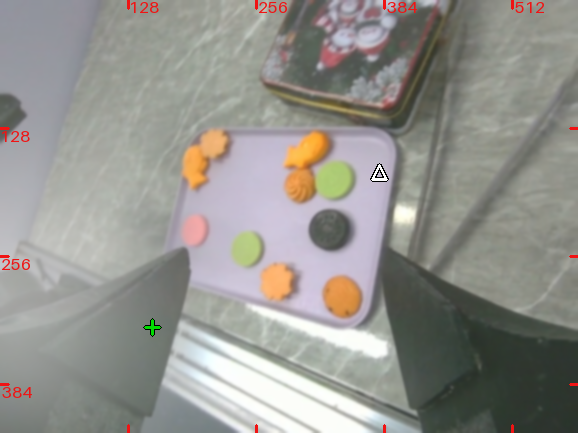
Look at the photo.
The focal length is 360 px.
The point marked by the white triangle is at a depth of 38.4 centimetres.
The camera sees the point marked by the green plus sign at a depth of 11.5 centimetres.
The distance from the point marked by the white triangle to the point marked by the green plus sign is 31.3 centimetres.
